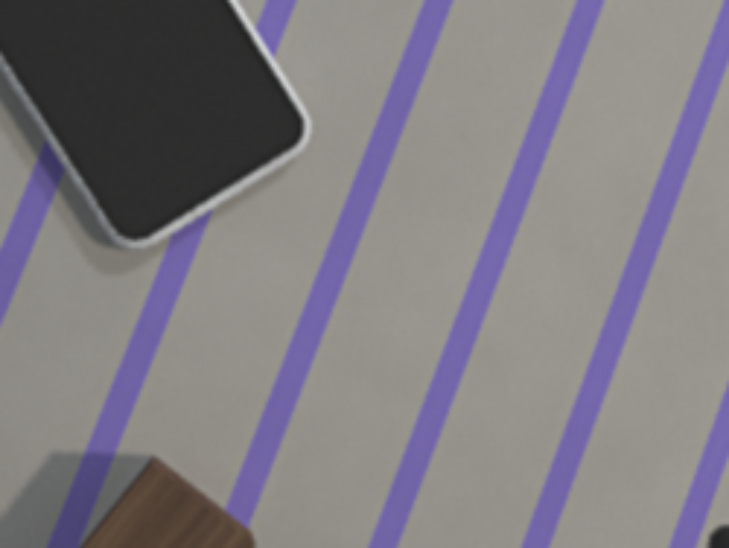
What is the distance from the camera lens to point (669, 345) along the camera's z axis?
0.389m

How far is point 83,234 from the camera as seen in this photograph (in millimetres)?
362

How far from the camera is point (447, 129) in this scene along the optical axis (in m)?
0.382

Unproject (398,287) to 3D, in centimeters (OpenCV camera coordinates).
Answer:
(1.1, 0.4, 37.7)

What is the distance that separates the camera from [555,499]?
14.98 inches

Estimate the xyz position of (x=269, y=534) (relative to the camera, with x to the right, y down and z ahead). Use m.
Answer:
(-0.029, 0.081, 0.366)

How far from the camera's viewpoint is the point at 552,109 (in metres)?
0.388

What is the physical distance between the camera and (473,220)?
1.252ft

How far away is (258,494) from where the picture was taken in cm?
36.6

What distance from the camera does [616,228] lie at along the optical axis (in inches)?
15.31

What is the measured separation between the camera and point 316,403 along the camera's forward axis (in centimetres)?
37.1
